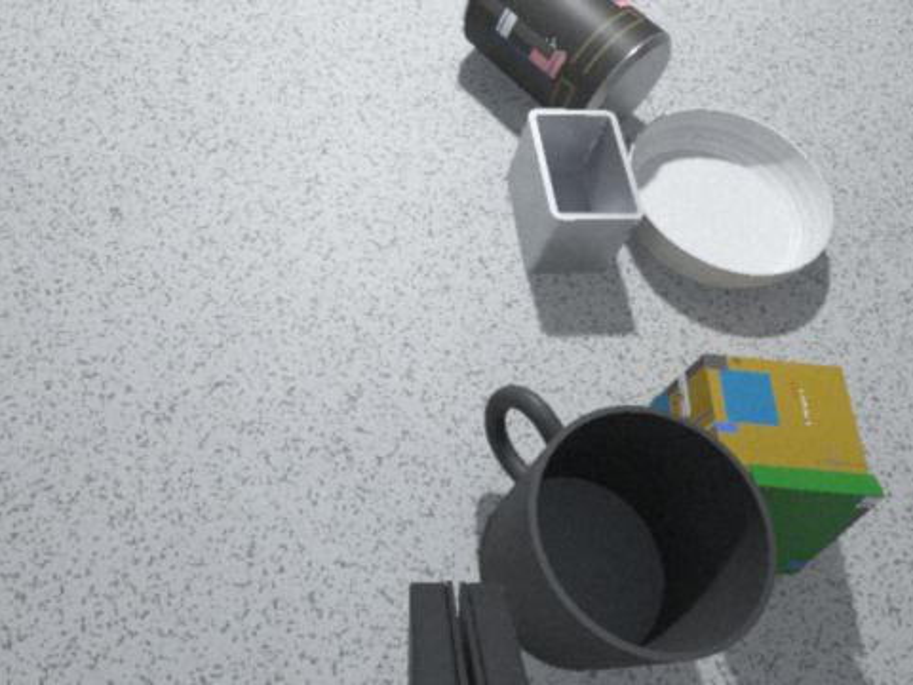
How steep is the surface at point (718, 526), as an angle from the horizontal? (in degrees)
89
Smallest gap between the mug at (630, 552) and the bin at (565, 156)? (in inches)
4.1
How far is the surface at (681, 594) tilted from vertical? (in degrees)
1
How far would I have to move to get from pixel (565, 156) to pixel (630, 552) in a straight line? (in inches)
9.0
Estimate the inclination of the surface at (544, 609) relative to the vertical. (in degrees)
1
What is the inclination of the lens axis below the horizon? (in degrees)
61
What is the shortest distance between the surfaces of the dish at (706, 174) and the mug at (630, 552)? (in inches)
5.2
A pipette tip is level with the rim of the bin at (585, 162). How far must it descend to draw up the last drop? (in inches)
1.9
